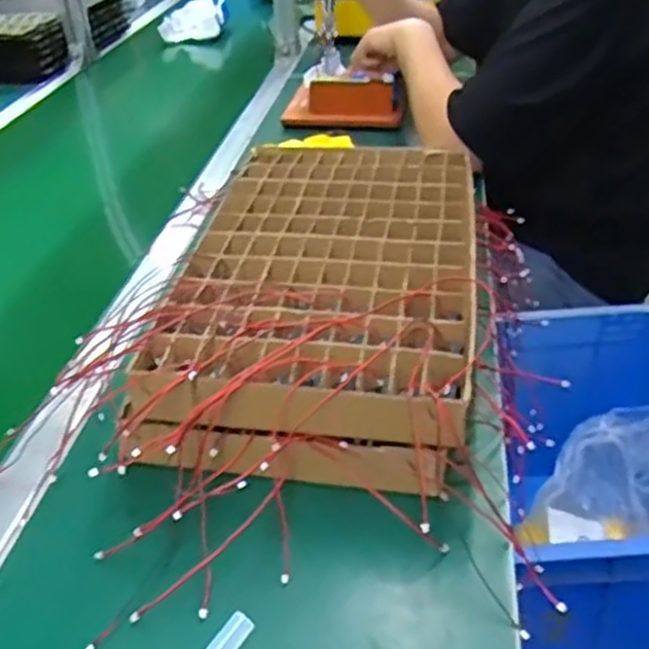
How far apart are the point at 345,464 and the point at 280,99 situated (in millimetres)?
877

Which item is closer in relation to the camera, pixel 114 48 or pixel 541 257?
pixel 541 257

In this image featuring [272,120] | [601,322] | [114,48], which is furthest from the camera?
[114,48]

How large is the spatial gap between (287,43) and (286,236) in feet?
3.28

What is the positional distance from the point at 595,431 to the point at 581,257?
0.34 m

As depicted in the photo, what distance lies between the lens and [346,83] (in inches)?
48.68

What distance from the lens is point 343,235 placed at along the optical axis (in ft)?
2.42

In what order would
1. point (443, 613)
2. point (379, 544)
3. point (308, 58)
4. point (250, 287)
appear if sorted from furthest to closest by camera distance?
point (308, 58)
point (250, 287)
point (379, 544)
point (443, 613)

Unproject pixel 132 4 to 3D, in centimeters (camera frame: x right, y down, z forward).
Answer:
(-50.0, -83.1, 202.3)

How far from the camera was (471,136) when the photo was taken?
1.24 metres

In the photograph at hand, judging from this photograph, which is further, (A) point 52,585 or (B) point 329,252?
(B) point 329,252

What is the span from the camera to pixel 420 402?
530mm

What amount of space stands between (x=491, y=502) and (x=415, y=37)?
78.4 cm

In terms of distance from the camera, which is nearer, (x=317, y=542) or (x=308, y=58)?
(x=317, y=542)

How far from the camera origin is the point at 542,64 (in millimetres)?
1100

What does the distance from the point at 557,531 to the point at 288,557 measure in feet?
2.04

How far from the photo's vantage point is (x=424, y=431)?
53.4 centimetres

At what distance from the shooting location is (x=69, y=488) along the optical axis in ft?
1.92

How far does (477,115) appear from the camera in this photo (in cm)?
121.2

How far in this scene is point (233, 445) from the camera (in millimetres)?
578

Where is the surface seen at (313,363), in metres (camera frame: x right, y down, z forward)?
(-0.008, 0.028, 0.563)

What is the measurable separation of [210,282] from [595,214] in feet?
2.63

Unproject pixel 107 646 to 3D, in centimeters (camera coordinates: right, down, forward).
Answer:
(-13.4, 19.8, 48.1)
